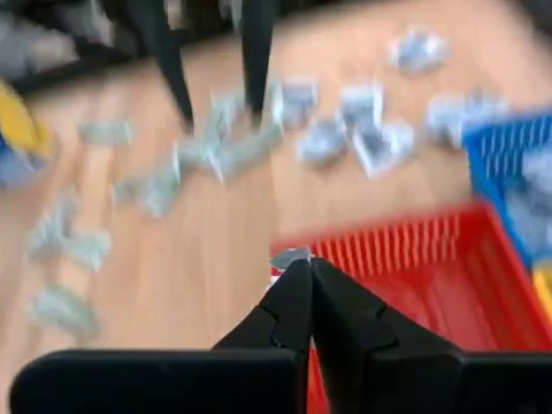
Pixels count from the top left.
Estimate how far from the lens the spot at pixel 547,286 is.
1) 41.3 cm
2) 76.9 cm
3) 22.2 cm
3
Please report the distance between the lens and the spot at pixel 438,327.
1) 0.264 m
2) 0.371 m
1
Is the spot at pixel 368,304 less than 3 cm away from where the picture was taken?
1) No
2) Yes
1
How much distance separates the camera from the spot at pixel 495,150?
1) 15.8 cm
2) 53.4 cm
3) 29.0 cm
3
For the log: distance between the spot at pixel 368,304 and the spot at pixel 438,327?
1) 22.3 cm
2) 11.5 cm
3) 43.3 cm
1
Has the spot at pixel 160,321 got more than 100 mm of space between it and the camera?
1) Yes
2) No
1
